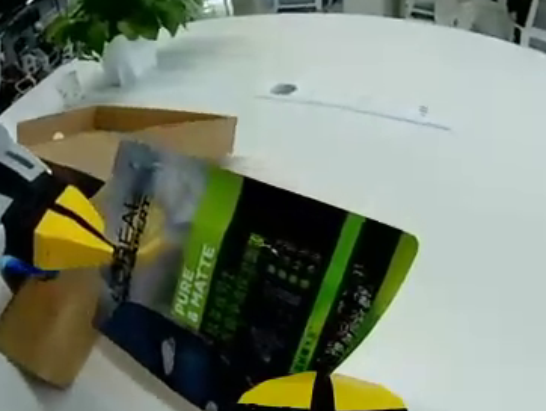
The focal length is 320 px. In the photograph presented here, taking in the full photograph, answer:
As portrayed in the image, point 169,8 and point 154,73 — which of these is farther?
point 154,73

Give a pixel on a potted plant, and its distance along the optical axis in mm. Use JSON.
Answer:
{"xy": [125, 9], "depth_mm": 533}

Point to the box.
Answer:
[80,136]

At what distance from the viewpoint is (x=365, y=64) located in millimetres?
514

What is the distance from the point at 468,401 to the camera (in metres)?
0.143

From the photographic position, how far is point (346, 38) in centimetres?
64.8

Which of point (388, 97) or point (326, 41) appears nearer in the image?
point (388, 97)

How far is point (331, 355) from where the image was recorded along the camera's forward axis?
11.4cm

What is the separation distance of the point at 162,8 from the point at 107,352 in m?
0.650

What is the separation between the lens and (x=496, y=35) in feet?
6.297

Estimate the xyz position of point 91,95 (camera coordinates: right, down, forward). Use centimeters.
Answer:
(-48.4, -28.7, 70.5)

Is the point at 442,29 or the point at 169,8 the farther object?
the point at 442,29

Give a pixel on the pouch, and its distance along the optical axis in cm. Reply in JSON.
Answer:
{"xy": [261, 274], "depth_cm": 12.9}

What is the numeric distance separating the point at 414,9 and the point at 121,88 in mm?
2752

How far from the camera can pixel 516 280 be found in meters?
0.191

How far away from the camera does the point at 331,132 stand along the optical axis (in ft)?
1.207

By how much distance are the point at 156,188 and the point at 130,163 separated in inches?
0.99

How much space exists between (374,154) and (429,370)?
0.227m

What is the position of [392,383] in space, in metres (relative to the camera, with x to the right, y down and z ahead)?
(0.072, 0.110, 0.166)

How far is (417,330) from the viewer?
7.36 inches
